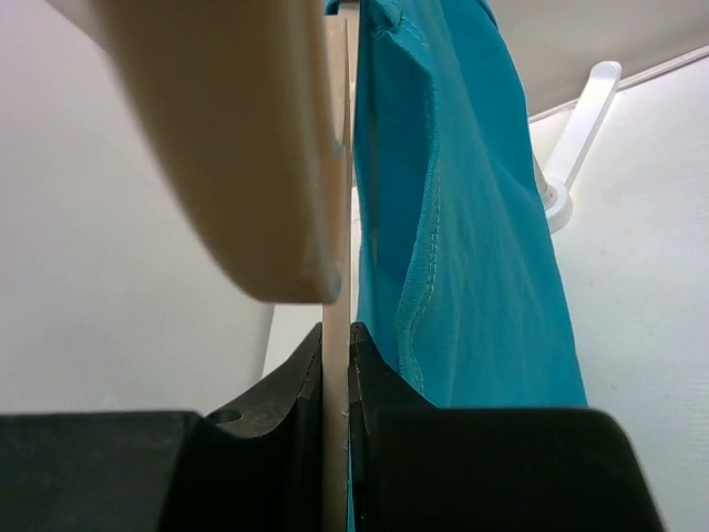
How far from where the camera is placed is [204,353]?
1.954 feet

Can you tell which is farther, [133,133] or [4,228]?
[133,133]

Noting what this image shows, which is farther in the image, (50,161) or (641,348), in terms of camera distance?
(50,161)

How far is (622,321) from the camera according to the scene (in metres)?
0.400

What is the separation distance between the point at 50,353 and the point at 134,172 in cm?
23.7

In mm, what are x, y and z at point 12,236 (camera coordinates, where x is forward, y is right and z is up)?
(430, -342, 32)

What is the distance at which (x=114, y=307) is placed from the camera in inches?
19.81

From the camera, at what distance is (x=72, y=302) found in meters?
0.467

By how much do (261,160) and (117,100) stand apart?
597mm

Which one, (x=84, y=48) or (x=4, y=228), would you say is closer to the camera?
(x=4, y=228)

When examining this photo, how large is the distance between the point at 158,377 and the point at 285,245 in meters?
0.531

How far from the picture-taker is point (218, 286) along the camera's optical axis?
2.078ft

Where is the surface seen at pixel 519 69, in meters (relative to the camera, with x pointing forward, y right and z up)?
(0.532, 0.199, 0.245)

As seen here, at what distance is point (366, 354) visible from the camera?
0.352 ft

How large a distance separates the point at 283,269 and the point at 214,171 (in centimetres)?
2.6

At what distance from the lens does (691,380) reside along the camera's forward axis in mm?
354

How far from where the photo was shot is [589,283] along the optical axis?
0.430m
